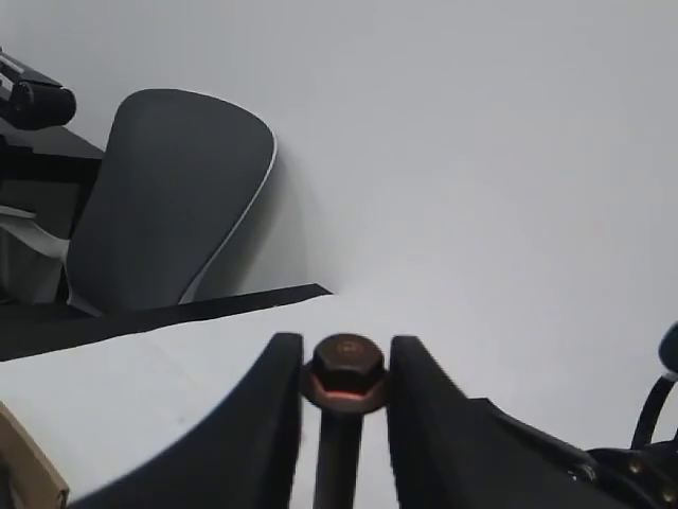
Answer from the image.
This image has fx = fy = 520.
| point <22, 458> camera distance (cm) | 38 |
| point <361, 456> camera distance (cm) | 55 |
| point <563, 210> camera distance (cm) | 75 |
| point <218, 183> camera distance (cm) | 99 |
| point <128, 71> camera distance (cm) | 132 |
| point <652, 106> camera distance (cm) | 68 |
